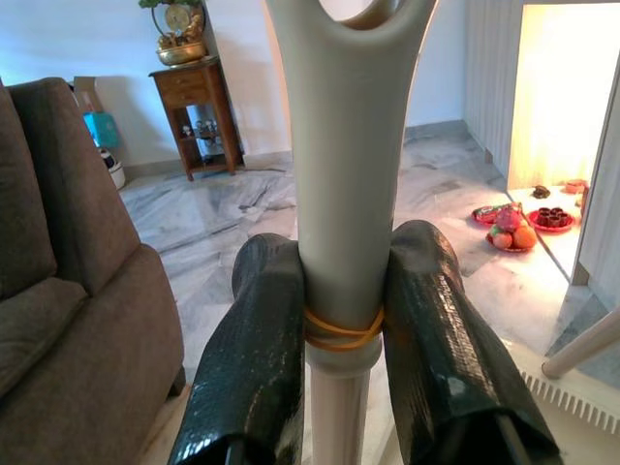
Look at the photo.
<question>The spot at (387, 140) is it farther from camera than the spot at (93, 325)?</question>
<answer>nope</answer>
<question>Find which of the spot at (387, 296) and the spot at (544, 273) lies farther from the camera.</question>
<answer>the spot at (544, 273)</answer>
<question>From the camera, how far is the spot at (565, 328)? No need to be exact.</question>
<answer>approximately 1073 millimetres</answer>
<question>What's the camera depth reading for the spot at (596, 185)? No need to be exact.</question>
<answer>approximately 1057 millimetres</answer>
